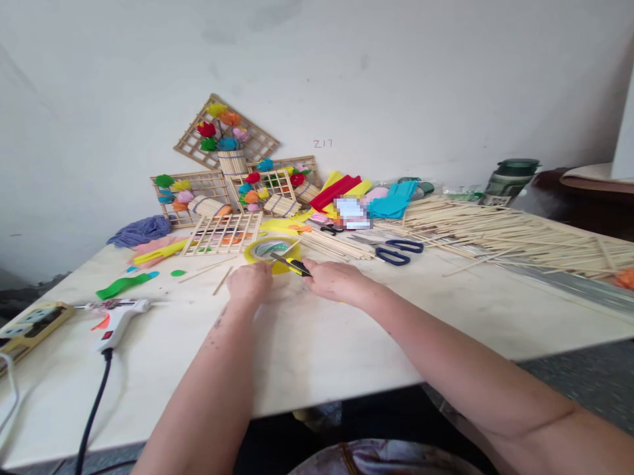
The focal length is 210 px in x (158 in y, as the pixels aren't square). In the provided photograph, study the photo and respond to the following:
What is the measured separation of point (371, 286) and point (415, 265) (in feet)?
0.738

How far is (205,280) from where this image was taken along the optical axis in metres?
0.416

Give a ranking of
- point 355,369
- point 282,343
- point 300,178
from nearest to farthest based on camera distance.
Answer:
1. point 355,369
2. point 282,343
3. point 300,178

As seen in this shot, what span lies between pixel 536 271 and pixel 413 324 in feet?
1.090

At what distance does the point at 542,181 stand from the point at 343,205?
1.020m

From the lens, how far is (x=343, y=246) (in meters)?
0.506

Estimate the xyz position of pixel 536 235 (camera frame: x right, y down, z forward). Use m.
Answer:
(0.476, -0.008, 0.496)

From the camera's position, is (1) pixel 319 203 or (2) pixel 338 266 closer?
(2) pixel 338 266

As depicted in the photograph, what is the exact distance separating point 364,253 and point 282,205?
321 mm

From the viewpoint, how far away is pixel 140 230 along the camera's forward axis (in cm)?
60.1

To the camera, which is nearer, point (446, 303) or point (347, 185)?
point (446, 303)

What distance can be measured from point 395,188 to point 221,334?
2.453 ft

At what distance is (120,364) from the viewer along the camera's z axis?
0.265 m

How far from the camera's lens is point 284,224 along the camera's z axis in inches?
24.16

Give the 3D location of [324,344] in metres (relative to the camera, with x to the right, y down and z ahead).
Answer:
(0.009, 0.191, 0.283)

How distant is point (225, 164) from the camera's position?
60.4cm

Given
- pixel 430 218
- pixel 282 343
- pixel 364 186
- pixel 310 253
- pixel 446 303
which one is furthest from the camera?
pixel 364 186

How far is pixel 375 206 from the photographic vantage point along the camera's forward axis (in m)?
0.654

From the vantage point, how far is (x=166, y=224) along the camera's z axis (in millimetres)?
625

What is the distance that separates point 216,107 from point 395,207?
0.601 meters

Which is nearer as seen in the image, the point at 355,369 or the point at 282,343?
the point at 355,369

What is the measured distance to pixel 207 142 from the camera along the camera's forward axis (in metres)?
0.541

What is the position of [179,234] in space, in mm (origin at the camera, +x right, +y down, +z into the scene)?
(-432, -13, 614)
